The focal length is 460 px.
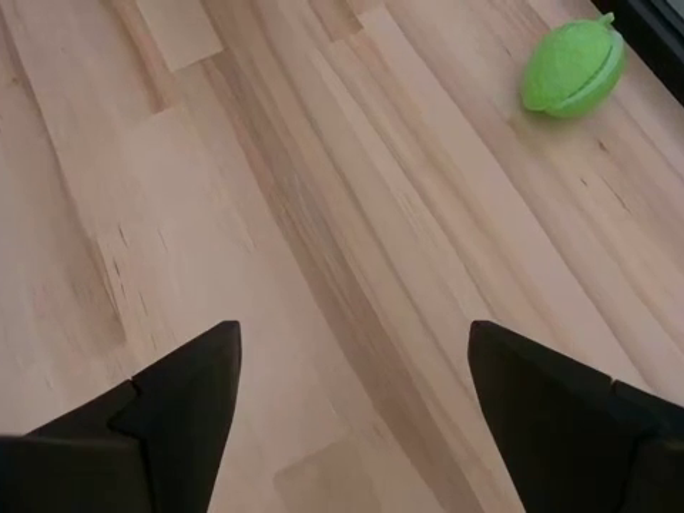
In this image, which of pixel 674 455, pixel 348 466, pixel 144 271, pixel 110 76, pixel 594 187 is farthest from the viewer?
pixel 110 76

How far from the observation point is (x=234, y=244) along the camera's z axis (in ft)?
0.93

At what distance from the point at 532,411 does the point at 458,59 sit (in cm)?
29.8

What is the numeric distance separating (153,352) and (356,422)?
12.3cm

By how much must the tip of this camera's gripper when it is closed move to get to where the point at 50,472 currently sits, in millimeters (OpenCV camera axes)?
(-31, 0, -70)

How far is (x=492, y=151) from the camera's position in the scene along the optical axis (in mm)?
306

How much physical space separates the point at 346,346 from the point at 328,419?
41 mm

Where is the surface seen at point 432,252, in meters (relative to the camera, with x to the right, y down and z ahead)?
(0.054, -0.002, 0.284)

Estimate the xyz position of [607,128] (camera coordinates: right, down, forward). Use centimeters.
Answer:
(17.4, -8.4, 31.2)

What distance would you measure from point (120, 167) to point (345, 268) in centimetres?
16.3

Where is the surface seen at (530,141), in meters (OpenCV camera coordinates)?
(0.123, -0.075, 0.308)

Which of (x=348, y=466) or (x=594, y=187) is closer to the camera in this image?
(x=348, y=466)

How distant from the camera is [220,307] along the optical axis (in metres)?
0.27

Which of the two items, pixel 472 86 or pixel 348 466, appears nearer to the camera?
pixel 348 466

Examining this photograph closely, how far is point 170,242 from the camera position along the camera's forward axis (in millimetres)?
283

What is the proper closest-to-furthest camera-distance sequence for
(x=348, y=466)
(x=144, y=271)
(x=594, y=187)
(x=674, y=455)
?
(x=674, y=455) → (x=348, y=466) → (x=144, y=271) → (x=594, y=187)

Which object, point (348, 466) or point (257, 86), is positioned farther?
point (257, 86)

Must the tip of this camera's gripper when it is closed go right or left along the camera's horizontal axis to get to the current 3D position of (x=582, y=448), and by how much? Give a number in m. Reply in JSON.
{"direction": "right", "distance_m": 0.031}

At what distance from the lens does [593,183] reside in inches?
11.82

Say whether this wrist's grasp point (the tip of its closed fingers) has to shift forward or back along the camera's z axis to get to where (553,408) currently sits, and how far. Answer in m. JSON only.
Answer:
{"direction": "back", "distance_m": 0.033}

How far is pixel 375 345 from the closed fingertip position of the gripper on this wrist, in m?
0.16

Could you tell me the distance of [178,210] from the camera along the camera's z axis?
0.951 ft

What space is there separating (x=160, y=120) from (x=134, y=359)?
16.0 cm

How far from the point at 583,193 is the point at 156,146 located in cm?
27.8

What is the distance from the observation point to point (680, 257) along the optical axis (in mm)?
286

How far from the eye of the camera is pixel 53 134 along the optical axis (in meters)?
0.30

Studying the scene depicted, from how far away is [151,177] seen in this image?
11.67 inches
